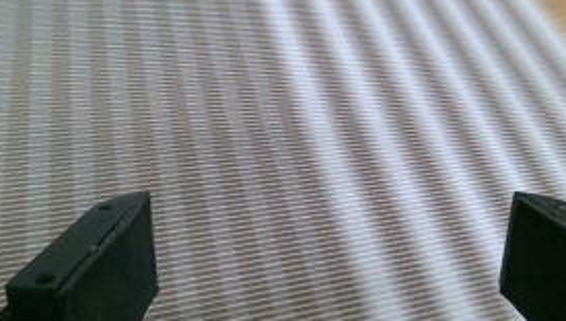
**Question:** Judge whether the surface at (416, 27) lies more than 0.1 m away from the camera.
**Answer:** Yes.

**Question:** camera to the surface at (285, 134) distance pls
Answer in meters. Roughly is fine. Tell me briefly.
**Answer:** 0.16 m or so.

**Question:** Find which of the surface at (478, 219) and the surface at (87, 313) lies farther from the camera. Answer in a sentence.
**Answer:** That would be the surface at (478, 219).

**Question:** How far off is the surface at (140, 163) from the surface at (87, 313) in meters? Roughly is fine. Answer in a sentence.
**Answer:** The distance is about 0.08 m.

**Question:** From the viewpoint of this shot, is the surface at (556, 159) under 0.4 m away?
**Answer:** Yes.

**Question:** how far the surface at (416, 27) from the surface at (488, 247)
Answer in meters. Roughly is fine. Tell me briefly.
**Answer:** Looks like 0.11 m.

**Question:** For this image, determine the depth of the surface at (140, 163). Answer in meters. Roughly is fine. Tell me briefly.
**Answer:** Somewhere near 0.15 m.

**Question:** Depth of the surface at (488, 247) from the viewer in meters? Roughly is fine. Tell me briefly.
**Answer:** 0.15 m from the camera.

